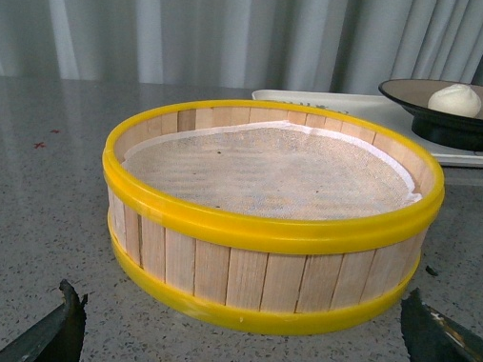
1. Is the tool tip left of the steamer basket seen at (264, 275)?
yes
2. Is the tool tip left of the pale woven cloth liner?
yes
3. how far is the steamer basket in front of gripper along the direction its pointing
Round it.
7 cm
4. How far must I push the gripper forward so the fingertips line up with the pale woven cloth liner? Round it.
22 cm
